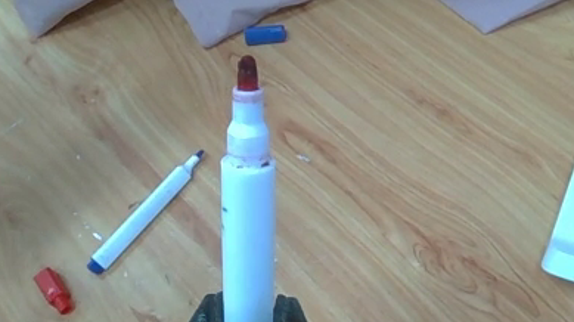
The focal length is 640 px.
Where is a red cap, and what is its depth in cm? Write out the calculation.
Position in the image: (50, 284)
Edge pixels: (42, 271), (67, 312)
Size in the image = sqrt((67 - 42)^2 + (312 - 271)^2) = 48 px
Real size: about 3.3 cm
Depth = focal length * real size / size in the image = 640 * 3.3 / 48 = 44.0 cm
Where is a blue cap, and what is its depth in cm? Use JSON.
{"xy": [272, 33], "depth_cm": 47.7}
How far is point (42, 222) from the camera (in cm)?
45.3
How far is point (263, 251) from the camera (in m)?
0.108
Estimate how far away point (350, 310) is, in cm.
38.6
